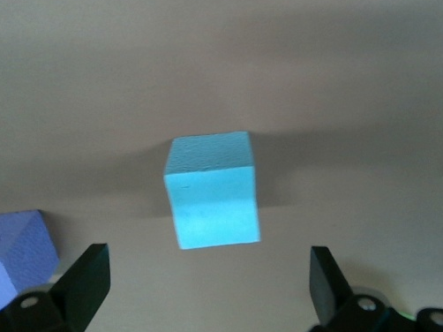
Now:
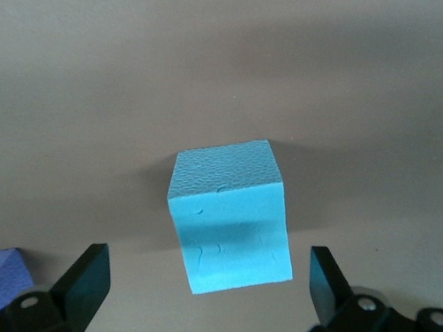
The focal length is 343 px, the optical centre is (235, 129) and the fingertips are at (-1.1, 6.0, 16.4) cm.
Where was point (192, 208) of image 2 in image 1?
[183, 183]
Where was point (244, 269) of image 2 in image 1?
[221, 232]
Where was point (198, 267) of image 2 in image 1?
[185, 228]
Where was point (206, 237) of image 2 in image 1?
[192, 206]
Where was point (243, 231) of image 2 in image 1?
[221, 203]
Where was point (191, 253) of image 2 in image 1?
[180, 218]
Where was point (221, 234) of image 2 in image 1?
[204, 204]
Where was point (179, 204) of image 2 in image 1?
[172, 179]
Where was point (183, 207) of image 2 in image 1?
[176, 182]
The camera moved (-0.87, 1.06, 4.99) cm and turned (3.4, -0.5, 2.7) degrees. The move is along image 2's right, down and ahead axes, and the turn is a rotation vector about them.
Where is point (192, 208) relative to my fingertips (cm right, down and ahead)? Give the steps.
Same point in image 1: (183, 183)
Lens distortion: small
Without the rotation = (183, 183) rotated by (-3.4, 0.5, -2.7) degrees = (189, 206)
Disparity in x = 189 - 192 = -3 px, too small to triangulate
Depth by eye: about 17.2 cm
Right of the camera = (x - centre x) * depth / focal length = (192 - 235) * 17.2 / 343 = -2.2 cm
Down from the camera = (y - centre y) * depth / focal length = (208 - 129) * 17.2 / 343 = 4.0 cm
From the fingertips = (right, down, depth) - fingertips = (-2.2, 4.0, 17.2) - (-1.1, 6.0, 16.4) = (-1.1, -2.0, 0.8) cm
Between the fingers? no
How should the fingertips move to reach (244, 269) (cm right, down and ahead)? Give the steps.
Same point in image 1: (221, 232)
Lens distortion: small
Without the rotation = (221, 232) rotated by (-3.4, 0.5, -2.7) degrees = (229, 255)
Disparity in x = 229 - 244 = -15 px
Pixels from centre = 229 - 235 = -6 px
Depth = (focal length * move right - pixels from centre * move ahead) / disparity = (343 * (-0.87) - (-6) * 4.99) / (-15) = (-298.41 - (-29.94)) / (-15) = -268.47 / (-15) = 17.9 cm
Right of the camera = (x - centre x) * depth / focal length = (244 - 235) * 17.9 / 343 = 0.5 cm
Down from the camera = (y - centre y) * depth / focal length = (269 - 129) * 17.9 / 343 = 7.3 cm
From the fingertips = (right, down, depth) - fingertips = (0.5, 7.3, 17.9) - (-1.1, 6.0, 16.4) = (1.6, 1.3, 1.5) cm
Between the fingers? maybe
